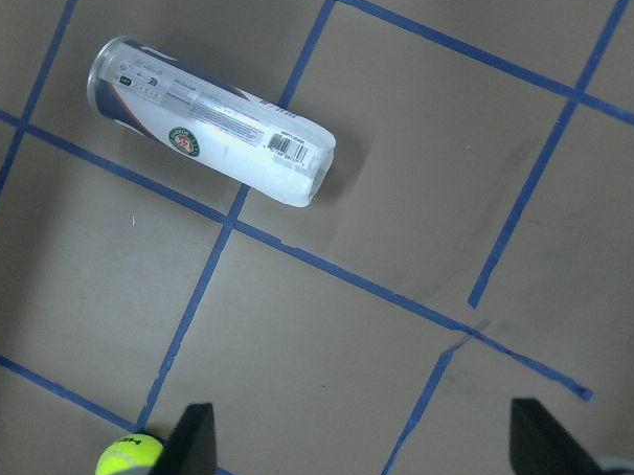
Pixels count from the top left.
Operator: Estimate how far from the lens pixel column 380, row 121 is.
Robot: 45.9 centimeters
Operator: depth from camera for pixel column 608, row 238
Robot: 44.0 centimeters
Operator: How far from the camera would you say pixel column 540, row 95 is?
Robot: 44.1 centimeters
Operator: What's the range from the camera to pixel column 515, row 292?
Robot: 45.2 centimeters
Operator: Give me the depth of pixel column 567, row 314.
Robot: 44.8 centimeters
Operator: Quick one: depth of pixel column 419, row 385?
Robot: 46.8 centimeters
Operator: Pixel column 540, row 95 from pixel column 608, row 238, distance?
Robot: 14.4 centimeters
